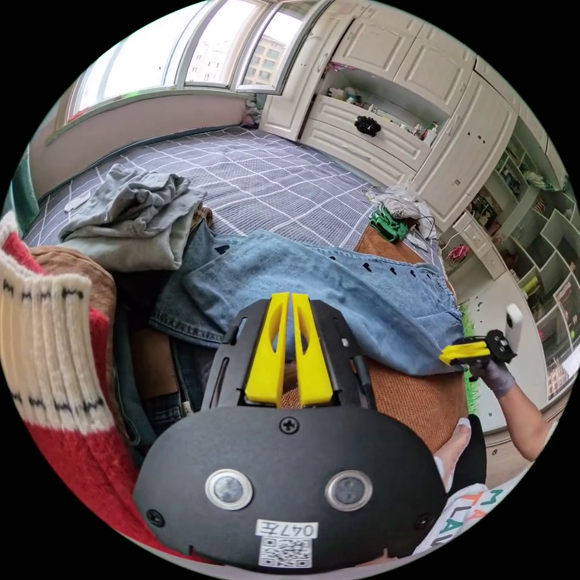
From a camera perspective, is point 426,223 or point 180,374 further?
point 426,223

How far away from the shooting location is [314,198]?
1196 mm

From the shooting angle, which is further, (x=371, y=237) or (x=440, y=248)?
(x=440, y=248)

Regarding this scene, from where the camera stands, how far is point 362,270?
0.853 m

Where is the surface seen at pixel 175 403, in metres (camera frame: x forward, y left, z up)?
(0.273, 0.255, -0.238)

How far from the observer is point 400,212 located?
145.7 centimetres

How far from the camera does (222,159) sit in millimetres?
1192

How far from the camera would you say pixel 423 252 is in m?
1.456

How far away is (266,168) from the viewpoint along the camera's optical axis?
1295mm

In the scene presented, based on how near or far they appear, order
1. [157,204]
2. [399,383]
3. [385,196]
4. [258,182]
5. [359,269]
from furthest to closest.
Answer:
[385,196]
[258,182]
[359,269]
[399,383]
[157,204]

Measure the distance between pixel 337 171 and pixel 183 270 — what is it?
2377 millimetres

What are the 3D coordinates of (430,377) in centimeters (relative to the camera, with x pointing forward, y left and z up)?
(60.0, -67.0, -40.4)

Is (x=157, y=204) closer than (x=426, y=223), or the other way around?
(x=157, y=204)

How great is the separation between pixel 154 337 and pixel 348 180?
240.6cm

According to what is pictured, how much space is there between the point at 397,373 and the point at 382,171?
2.643 metres

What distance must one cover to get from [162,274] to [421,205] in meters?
2.761

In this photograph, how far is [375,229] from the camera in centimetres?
121.5

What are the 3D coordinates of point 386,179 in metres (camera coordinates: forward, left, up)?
(1.933, -1.392, 1.682)

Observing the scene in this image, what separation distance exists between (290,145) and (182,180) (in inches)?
98.56

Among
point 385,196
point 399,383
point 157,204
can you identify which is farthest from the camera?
point 385,196

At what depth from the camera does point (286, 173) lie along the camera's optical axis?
4.451 ft

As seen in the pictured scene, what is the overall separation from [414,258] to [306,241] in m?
1.060

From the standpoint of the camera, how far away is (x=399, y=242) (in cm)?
126.5
